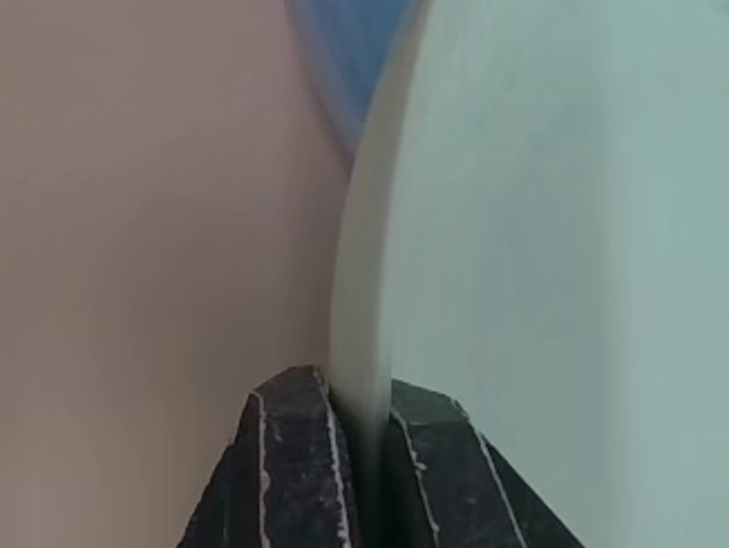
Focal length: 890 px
Q: Point to a pale mint green plate. Write "can't see it" for anything that's not in the picture.
A: <709, 260>
